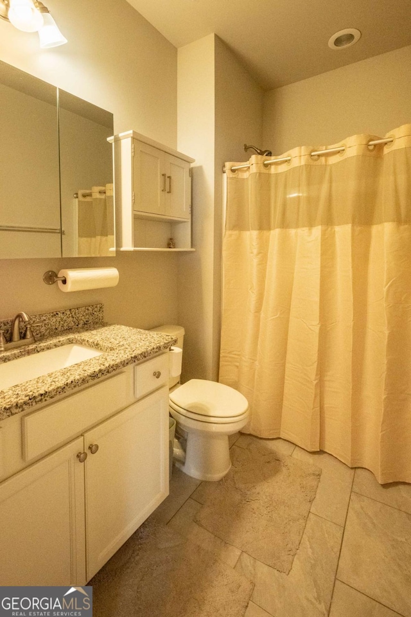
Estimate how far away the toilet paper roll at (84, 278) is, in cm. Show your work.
Opposite edges: (57, 281), (119, 277)
True size ≈ 28.3 cm
Size in pixels = √((119 - 57)² + (281 - 277)²) = 62 px
Focal length ≈ 300 px
Distance from the camera = focal length × true size / size in pixels = 300 × 28.3 / 62 = 136.9 cm
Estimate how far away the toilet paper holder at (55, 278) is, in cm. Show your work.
Opposite edges: (42, 279), (65, 277)
True size ≈ 10.2 cm
Size in pixels = √((65 - 42)² + (279 - 277)²) = 23 px
Distance from the camera = focal length × true size / size in pixels = 300 × 10.2 / 23 = 133.0 cm
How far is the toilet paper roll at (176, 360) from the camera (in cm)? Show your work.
Opposite edges: (175, 346), (175, 377)
True size ≈ 14.1 cm
Size in pixels = 377 - 346 = 31 px
Distance from the camera = focal length × true size / size in pixels = 300 × 14.1 / 31 = 136.5 cm
